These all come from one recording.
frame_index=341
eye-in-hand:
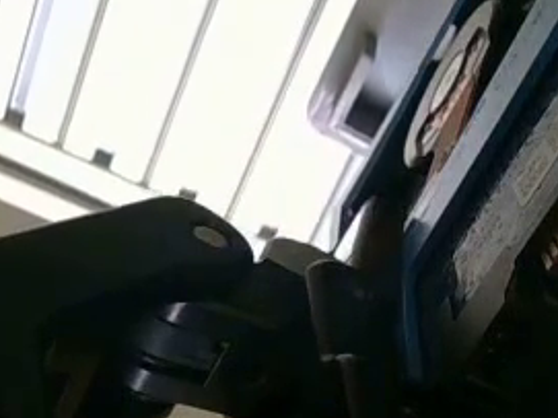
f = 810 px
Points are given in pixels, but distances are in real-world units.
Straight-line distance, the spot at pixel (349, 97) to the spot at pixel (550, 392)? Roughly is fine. approx. 26 centimetres
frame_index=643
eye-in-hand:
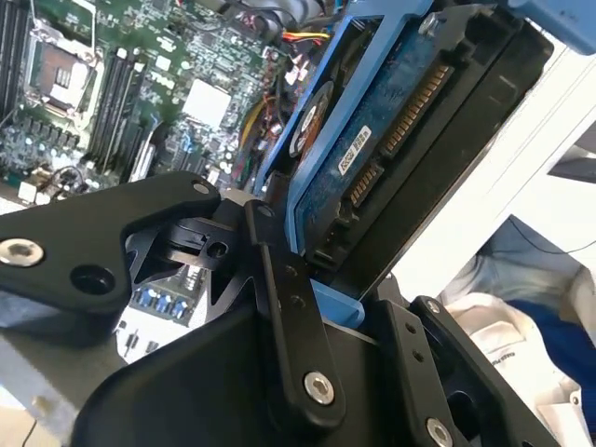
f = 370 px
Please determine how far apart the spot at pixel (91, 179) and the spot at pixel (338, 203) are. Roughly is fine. approx. 47 centimetres
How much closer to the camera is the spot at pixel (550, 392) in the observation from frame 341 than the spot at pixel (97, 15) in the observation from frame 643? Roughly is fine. 29 centimetres
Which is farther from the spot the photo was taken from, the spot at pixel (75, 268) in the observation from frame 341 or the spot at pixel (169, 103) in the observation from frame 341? the spot at pixel (169, 103) in the observation from frame 341
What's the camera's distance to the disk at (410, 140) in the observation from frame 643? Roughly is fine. approx. 9 centimetres
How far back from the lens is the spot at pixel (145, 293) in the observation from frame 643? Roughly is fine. approx. 43 centimetres
